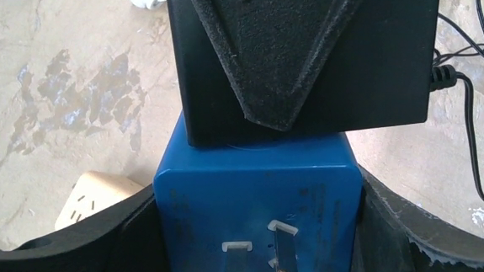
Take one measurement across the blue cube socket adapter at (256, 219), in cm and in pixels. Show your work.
Actual size ≈ 5.9 cm
Edges: (158, 209), (354, 229)
Size in pixels = sqrt((354 - 158)^2 + (229 - 209)^2) = 197 px
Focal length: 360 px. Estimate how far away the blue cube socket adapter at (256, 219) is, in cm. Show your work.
Depth = focal length * actual size / size in pixels = 360 * 5.9 / 197 = 10.8 cm
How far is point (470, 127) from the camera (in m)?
0.30
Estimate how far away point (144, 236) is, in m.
0.10
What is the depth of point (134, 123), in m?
0.37
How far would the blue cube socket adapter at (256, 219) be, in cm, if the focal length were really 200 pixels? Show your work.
Depth = focal length * actual size / size in pixels = 200 * 5.9 / 197 = 6.0 cm
